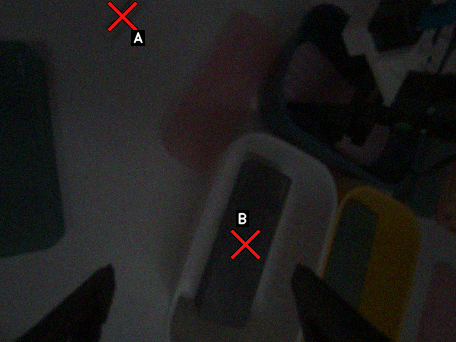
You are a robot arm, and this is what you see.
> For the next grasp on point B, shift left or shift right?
I'd say right.
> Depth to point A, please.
It's roughly 23.1 centimeters from the lens.
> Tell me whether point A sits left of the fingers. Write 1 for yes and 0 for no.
1
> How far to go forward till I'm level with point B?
11.7 centimeters.
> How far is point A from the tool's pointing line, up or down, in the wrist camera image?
Shift 13.1 centimeters up to line up.
